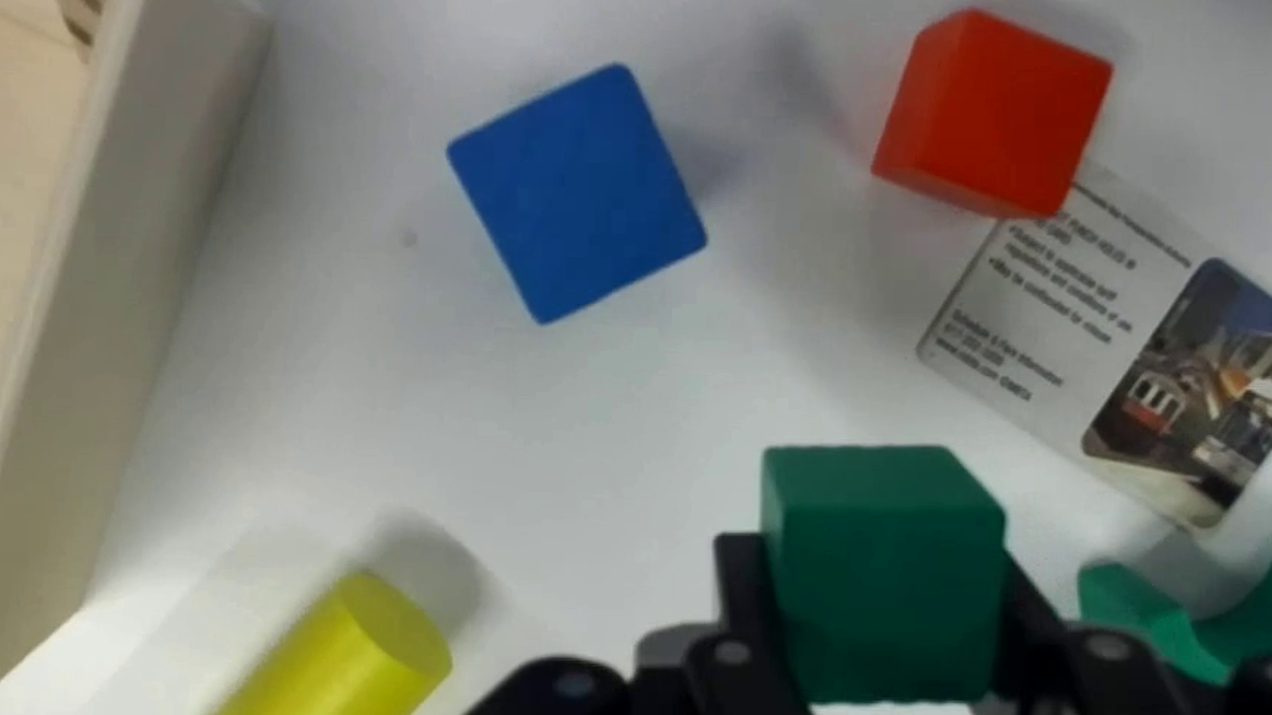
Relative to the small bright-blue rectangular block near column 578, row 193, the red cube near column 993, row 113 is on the right in the image.
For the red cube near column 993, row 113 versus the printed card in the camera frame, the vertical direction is up.
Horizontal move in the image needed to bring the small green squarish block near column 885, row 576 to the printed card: right.
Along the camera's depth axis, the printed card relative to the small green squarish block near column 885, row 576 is farther.
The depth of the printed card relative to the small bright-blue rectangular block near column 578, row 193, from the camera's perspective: farther.
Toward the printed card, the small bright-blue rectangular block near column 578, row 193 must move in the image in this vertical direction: down.
